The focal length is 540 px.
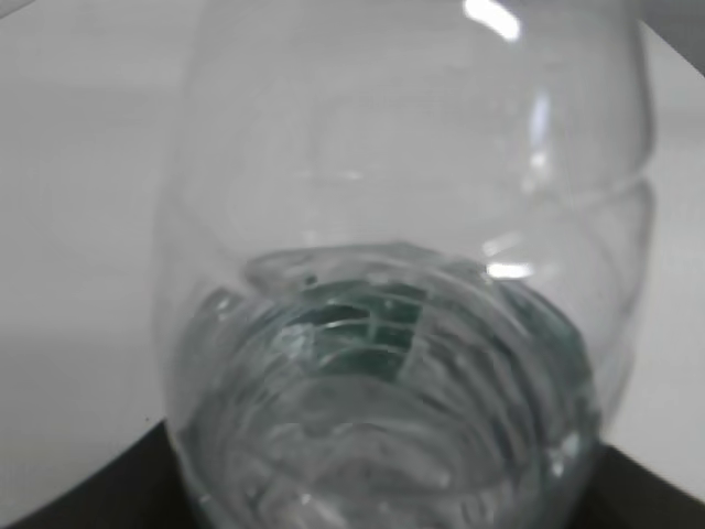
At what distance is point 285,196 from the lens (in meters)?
0.291

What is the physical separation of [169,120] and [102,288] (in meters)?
0.157

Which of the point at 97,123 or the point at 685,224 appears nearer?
the point at 685,224

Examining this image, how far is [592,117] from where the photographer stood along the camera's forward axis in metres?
0.367

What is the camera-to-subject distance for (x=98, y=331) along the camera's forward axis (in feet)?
0.683

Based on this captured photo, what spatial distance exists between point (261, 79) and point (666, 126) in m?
0.274

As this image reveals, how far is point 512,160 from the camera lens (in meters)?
0.325

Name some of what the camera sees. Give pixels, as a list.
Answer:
- clear plastic water bottle [397, 277]

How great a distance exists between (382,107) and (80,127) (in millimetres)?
192

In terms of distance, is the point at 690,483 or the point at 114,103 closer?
the point at 690,483

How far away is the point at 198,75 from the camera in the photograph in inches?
15.67

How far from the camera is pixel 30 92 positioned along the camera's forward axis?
0.377m

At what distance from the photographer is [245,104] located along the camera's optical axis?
36.4 centimetres

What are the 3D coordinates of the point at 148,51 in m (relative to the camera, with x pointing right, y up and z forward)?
(-0.165, 0.158, 0.442)

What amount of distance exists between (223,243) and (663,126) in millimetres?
288

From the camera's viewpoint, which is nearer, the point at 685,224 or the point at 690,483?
the point at 690,483

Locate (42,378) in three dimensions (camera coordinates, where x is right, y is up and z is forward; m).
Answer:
(-0.108, -0.046, 0.191)

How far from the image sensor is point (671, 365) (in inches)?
7.84
